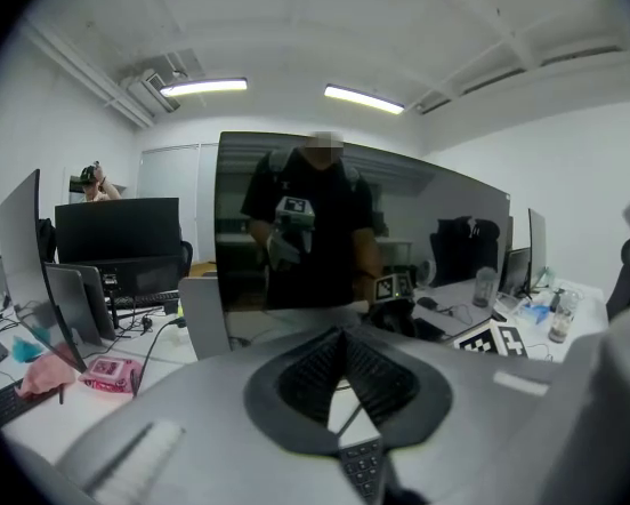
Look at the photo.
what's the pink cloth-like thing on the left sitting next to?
a pink and white packet
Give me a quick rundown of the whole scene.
It's an office with white walls, two ceiling lights and desks crowded with screens and clutter. A big dark screen in the middle reflects a person in a black top, and another person in a dark cap is in the back left. The black gripper jaws at the bottom are holding something light with a dark keypad-like end.
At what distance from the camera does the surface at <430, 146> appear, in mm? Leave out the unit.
2562
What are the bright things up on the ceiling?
They're two long white light fixtures, both switched on.
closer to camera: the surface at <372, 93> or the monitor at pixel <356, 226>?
monitor at pixel <356, 226>
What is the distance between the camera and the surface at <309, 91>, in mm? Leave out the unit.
2278
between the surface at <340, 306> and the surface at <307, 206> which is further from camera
surface at <340, 306>
